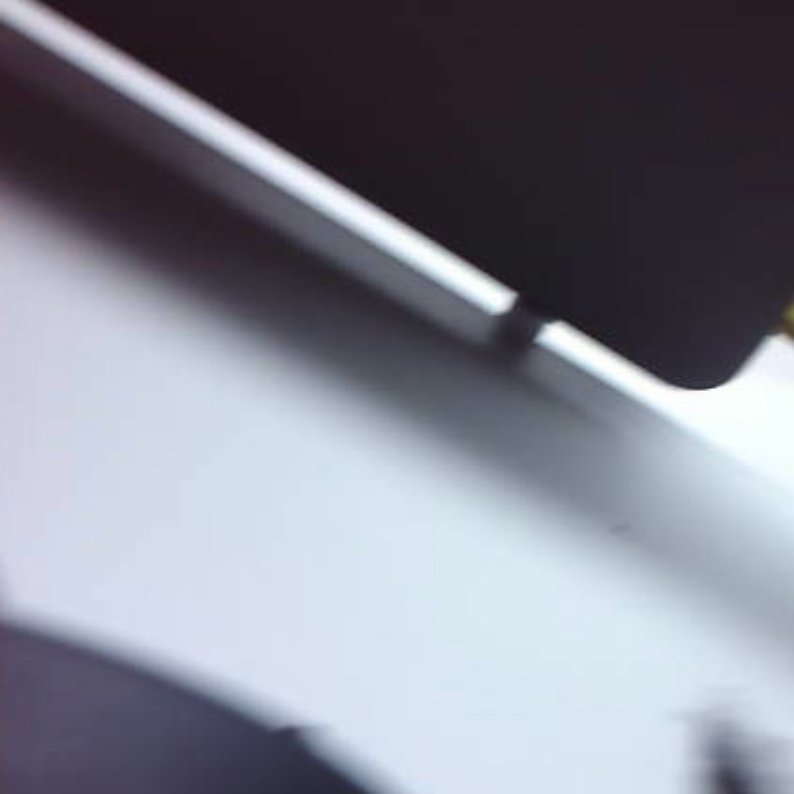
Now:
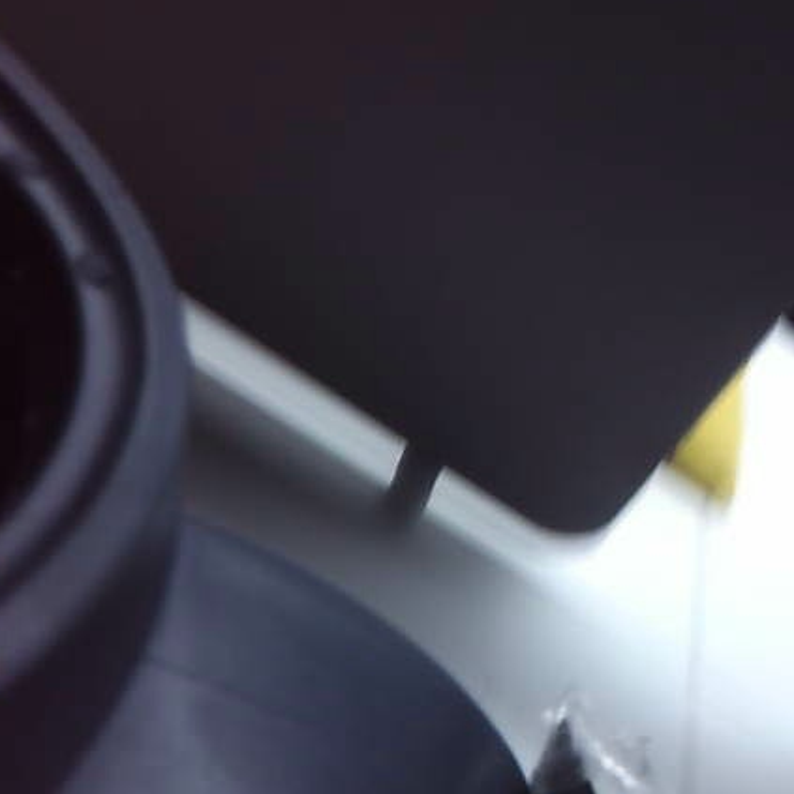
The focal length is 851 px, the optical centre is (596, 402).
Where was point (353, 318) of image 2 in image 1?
[455, 134]
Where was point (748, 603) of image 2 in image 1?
out of view
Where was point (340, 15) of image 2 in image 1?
out of view
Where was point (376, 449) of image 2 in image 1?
[483, 301]
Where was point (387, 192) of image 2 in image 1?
out of view
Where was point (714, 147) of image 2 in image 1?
out of view
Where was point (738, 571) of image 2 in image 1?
out of view
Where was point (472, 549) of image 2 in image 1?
[593, 403]
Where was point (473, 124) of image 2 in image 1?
out of view
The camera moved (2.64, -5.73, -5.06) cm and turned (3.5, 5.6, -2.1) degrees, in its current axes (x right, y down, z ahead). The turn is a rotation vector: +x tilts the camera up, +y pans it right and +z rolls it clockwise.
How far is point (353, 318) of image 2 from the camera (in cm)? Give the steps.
Same point in image 1: (455, 134)
Lens distortion: small
Without the rotation = (455, 134) rotated by (-3.5, -5.6, 2.1) degrees = (380, 179)
Parallax in y = 179 - 318 = -139 px
Pixels from centre = 179 - 402 = -223 px
Depth = (focal length * move down - pixels from centre * move ahead) / parallax = (851 * (-5.73) - (-223) * (-5.06)) / (-139) = (-4876.23 - 1128.38) / (-139) = -6004.61 / (-139) = 43.2 cm
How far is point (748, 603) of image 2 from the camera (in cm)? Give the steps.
Same point in image 1: out of view, so can't triangulate
Estimated depth: about 61.0 cm
